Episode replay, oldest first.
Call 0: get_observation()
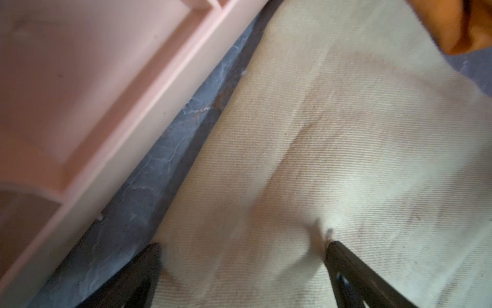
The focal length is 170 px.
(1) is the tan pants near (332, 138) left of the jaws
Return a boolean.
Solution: false
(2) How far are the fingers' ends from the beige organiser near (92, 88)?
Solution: About 10.7 cm.
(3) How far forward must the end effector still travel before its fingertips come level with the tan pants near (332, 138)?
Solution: The tan pants near (332, 138): 3.0 cm.
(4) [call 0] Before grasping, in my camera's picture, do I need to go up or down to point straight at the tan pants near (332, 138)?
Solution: Direction: up.
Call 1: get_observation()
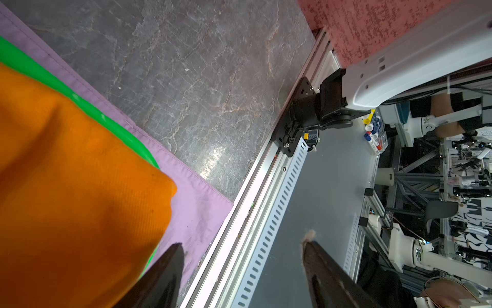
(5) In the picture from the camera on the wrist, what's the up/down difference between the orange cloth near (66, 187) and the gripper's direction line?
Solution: Approximately 3.4 cm up.
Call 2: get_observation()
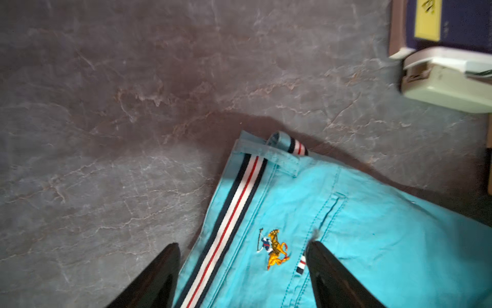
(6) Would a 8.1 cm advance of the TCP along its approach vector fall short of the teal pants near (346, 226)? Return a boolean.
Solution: false
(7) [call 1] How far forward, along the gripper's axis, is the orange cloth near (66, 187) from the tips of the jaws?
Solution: 0.8 cm forward.
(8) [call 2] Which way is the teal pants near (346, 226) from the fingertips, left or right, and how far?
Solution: 9.3 cm to the right, approximately.
